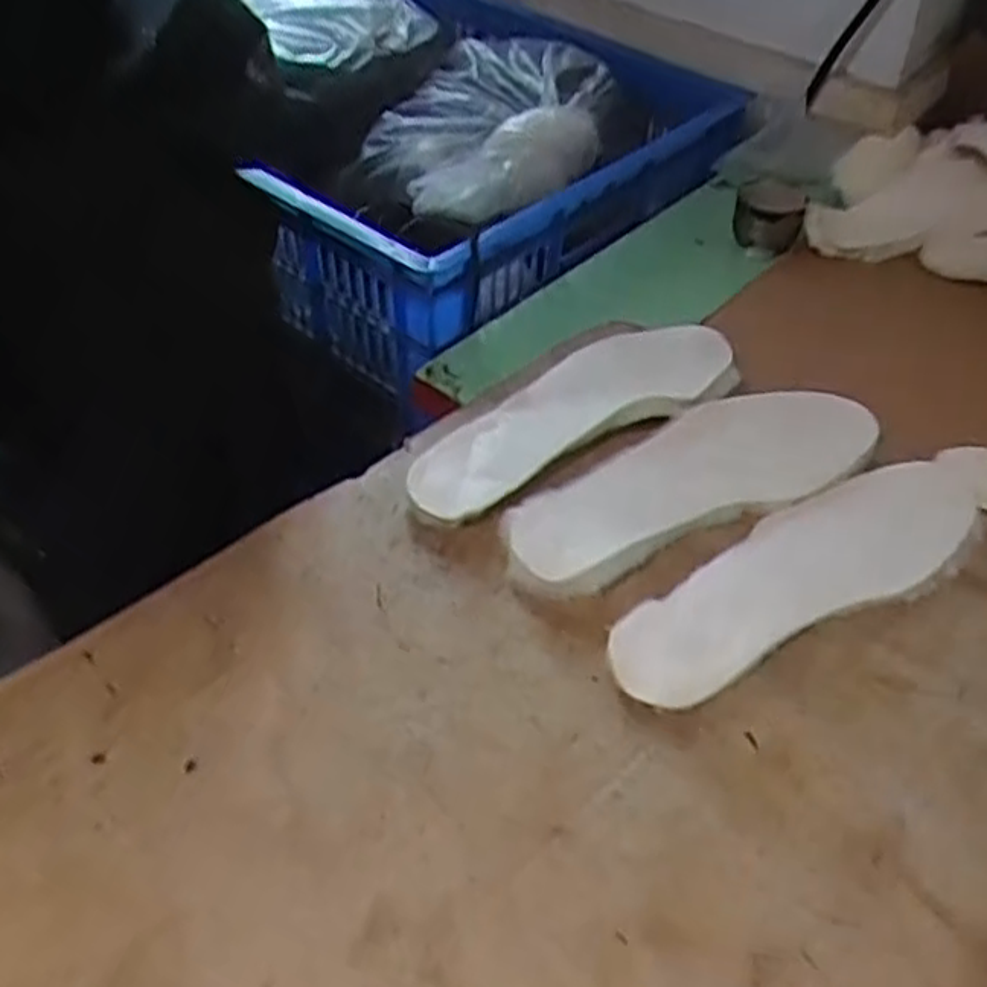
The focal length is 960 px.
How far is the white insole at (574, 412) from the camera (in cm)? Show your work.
Edge pixels: (406, 494), (723, 337)
Actual size: about 25.9 cm
Size in the image = sqrt((723 - 406)^2 + (494 - 337)^2) = 354 px
Distance = focal length * actual size / size in the image = 960 * 25.9 / 354 = 70.2 cm
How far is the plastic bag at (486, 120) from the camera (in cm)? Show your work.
Edge pixels: (362, 145), (602, 143)
Actual size: about 24.9 cm
Size in the image = sqrt((602 - 362)^2 + (145 - 143)^2) = 240 px
Distance = focal length * actual size / size in the image = 960 * 24.9 / 240 = 99.6 cm
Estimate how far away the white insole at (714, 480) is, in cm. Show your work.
Edge pixels: (510, 565), (865, 407)
Actual size: about 26.5 cm
Size in the image = sqrt((865 - 510)^2 + (565 - 407)^2) = 389 px
Distance = focal length * actual size / size in the image = 960 * 26.5 / 389 = 65.4 cm
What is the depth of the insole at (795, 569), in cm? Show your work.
Edge pixels: (612, 675), (972, 488)
Actual size: about 25.8 cm
Size in the image = sqrt((972 - 612)^2 + (675 - 488)^2) = 406 px
Distance = focal length * actual size / size in the image = 960 * 25.8 / 406 = 61.0 cm
